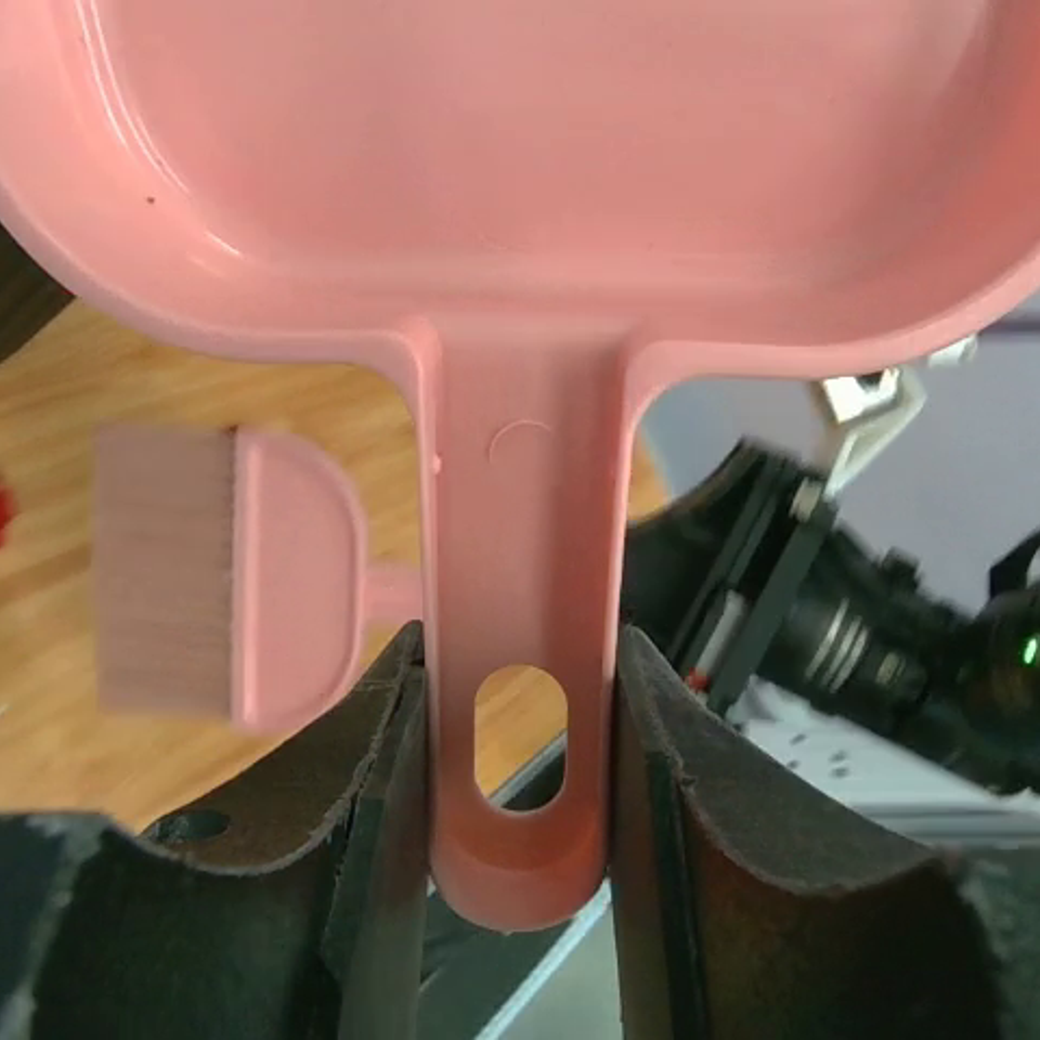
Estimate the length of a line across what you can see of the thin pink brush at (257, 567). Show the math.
True span ≈ 11.8 cm
Edges: (254, 728), (260, 429)
Span in the image = √((260 - 254)² + (728 - 429)²) = 299 px
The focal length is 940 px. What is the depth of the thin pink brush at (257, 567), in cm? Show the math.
Depth = focal length × true span / span in the image = 940 × 11.8 / 299 = 37.1 cm
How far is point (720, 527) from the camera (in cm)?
31.8
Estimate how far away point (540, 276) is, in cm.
12.9
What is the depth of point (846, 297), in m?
0.118
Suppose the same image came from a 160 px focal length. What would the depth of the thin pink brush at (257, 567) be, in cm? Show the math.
Depth = focal length × true span / span in the image = 160 × 11.8 / 299 = 6.3 cm
